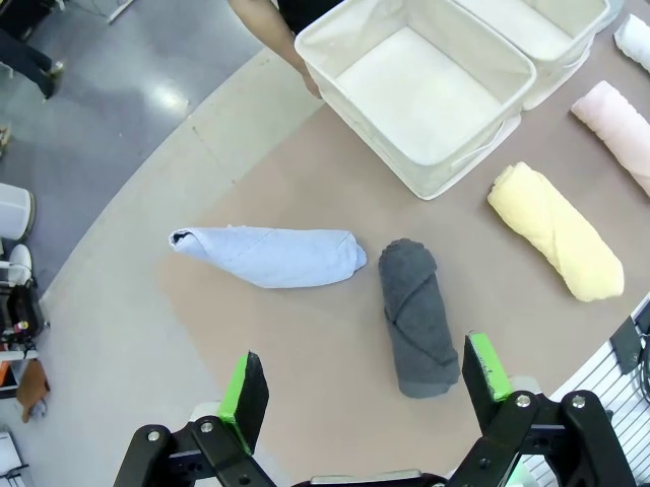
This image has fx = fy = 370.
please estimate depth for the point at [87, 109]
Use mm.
2106
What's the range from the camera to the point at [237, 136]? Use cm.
168.5
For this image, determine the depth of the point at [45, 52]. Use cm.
249.8
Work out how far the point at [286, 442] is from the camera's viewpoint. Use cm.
54.8
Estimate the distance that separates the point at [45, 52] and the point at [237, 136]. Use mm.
2849
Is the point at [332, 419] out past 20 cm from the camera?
Yep
